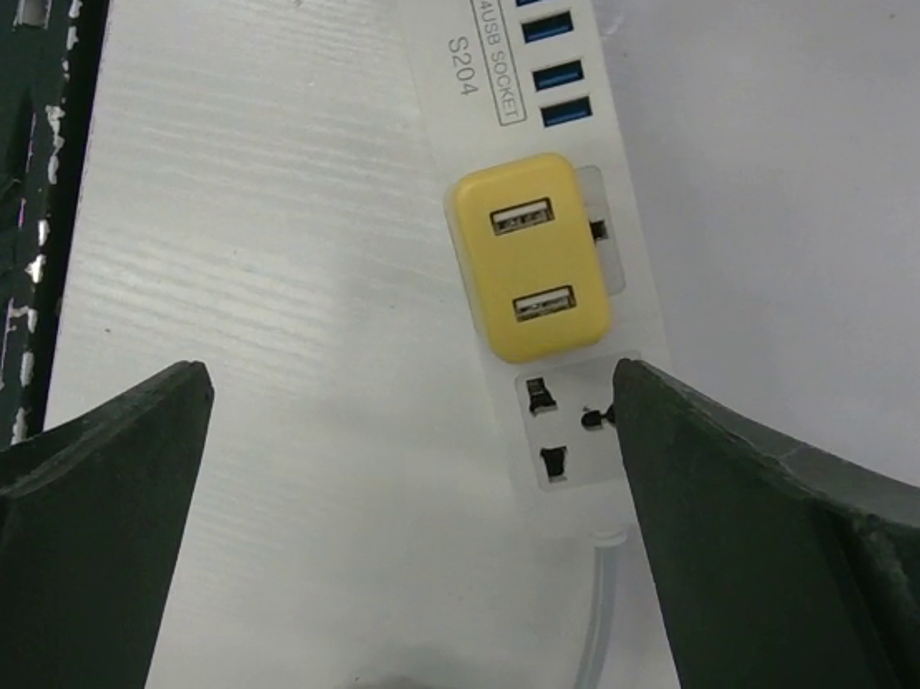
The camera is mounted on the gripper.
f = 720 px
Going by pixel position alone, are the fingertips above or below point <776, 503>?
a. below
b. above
b. above
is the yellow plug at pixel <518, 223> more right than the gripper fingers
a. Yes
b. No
a. Yes
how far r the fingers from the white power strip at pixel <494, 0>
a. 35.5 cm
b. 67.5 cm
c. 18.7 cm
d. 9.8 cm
d. 9.8 cm
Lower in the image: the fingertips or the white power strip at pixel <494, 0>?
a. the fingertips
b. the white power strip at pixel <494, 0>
a. the fingertips
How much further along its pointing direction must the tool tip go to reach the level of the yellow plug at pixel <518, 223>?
2.1 cm
